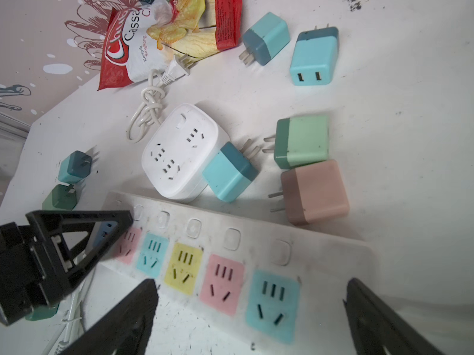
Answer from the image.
Operator: Compared with the white socket block at x=179, y=154, does the long power strip need the focus ring turned more toward infinity?
Robot: no
Operator: With y measured upward from the image's bottom edge, which of the pink plug at x=315, y=191 or the long power strip comes first when sorting by y ascending?
Robot: the long power strip
Operator: Where would you grab the long power strip, its right or left side, to pull it out toward the nearest side edge of the image?
Robot: right
Operator: If the long power strip were nudged slightly to the right in the image, would the gap between it and the white socket block at x=179, y=154 in the photo shrink?
Robot: no
Operator: If the image were flipped so that up becomes down, which side of the white socket block at x=179, y=154 would the pink plug at x=315, y=191 be on, right or left?
Robot: right
Operator: If the two objects were slid sideways until they lined up along the camera's line of sight, which would block the other from view, the pink plug at x=315, y=191 or the white socket block at x=179, y=154?
Robot: the pink plug
